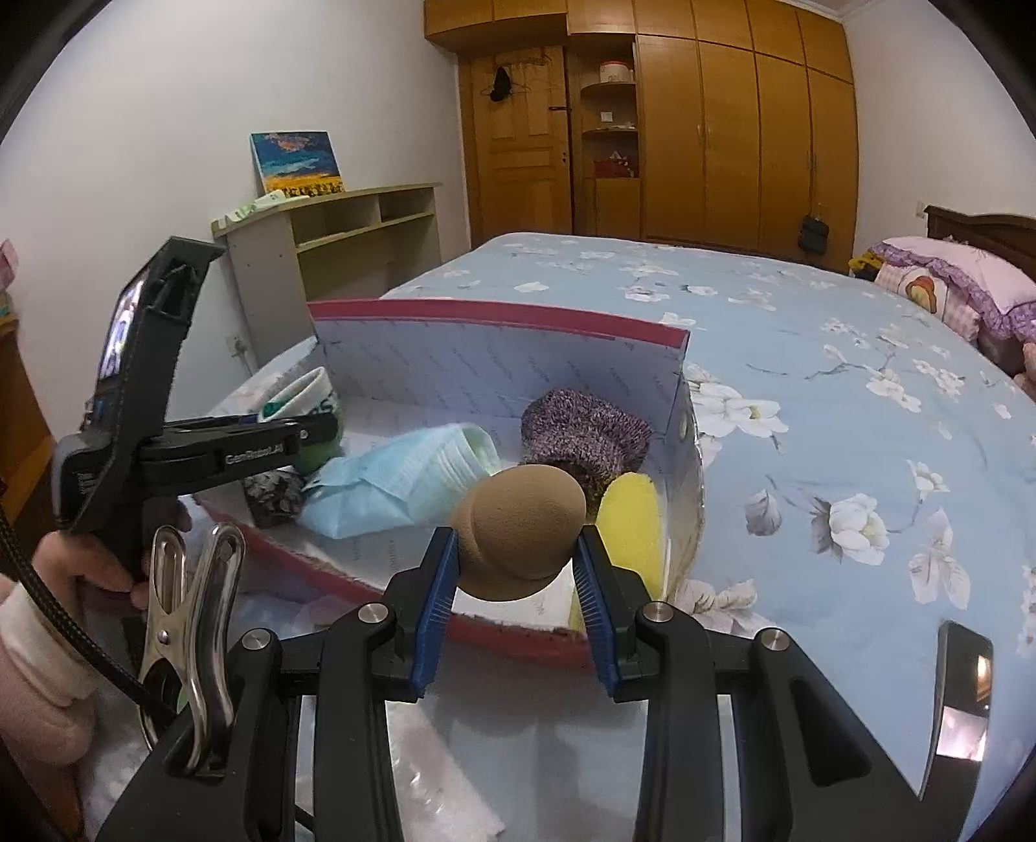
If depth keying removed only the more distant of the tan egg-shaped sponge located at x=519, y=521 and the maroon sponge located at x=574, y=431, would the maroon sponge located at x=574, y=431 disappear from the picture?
yes
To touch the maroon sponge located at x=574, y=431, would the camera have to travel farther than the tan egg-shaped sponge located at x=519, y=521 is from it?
yes
